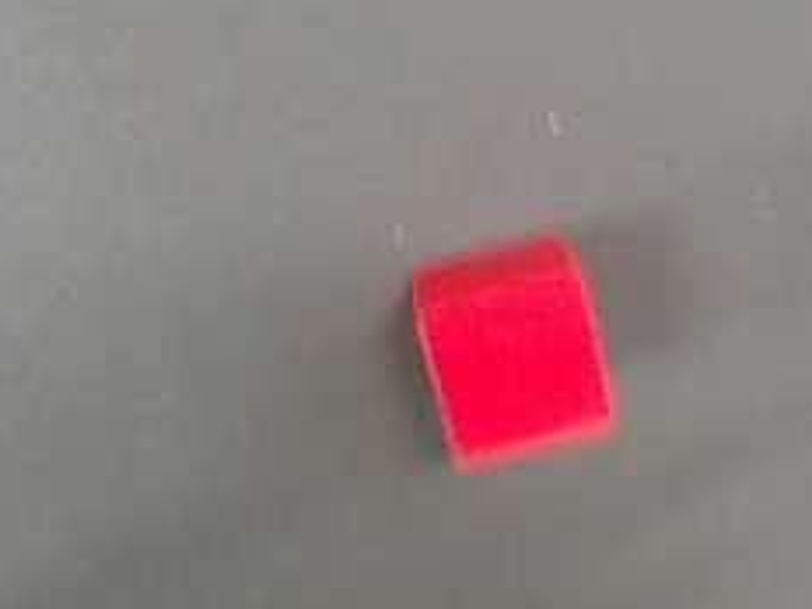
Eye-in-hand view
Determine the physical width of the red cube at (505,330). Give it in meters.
My estimate is 0.03 m.
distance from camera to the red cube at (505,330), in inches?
The red cube at (505,330) sits about 11 in away.
